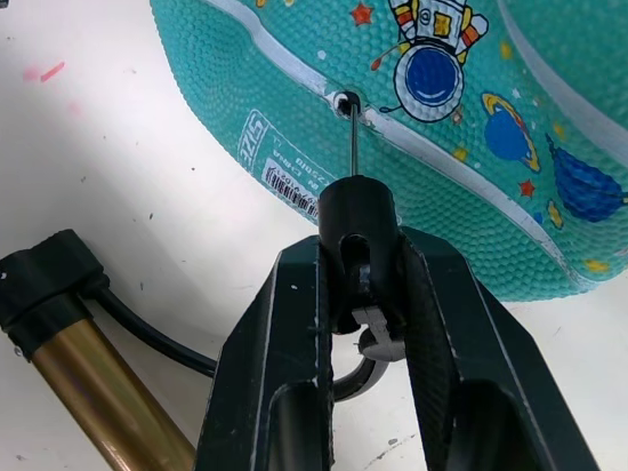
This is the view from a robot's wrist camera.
Q: What distance separates the surface at column 392, row 460 from the camera?
Options: 20.5 centimetres | 31.5 centimetres | 13.4 centimetres
A: 20.5 centimetres
Q: For this image, is the camera closer to the surface at column 160, row 126 or not, when compared with the surface at column 568, row 100?
Options: Yes | No
A: No
Q: The surface at column 423, row 127 or the surface at column 465, row 272: which one is nearer the camera?
Options: the surface at column 423, row 127 | the surface at column 465, row 272
A: the surface at column 465, row 272
Q: What's the depth of the surface at column 496, row 29 in this frame?
Options: 10.3 centimetres | 22.3 centimetres
A: 10.3 centimetres
Q: What distance separates the surface at column 345, row 63 from the camera?
Options: 6.2 centimetres | 11.1 centimetres | 20.0 centimetres
A: 11.1 centimetres
Q: How far are the surface at column 568, row 100 and the surface at column 423, row 127 from each other?
Options: 3.8 centimetres | 7.6 centimetres
A: 3.8 centimetres
Q: What's the spatial distance between the surface at column 465, row 272 and the surface at column 160, row 126?
Options: 18.4 centimetres | 36.3 centimetres
A: 18.4 centimetres
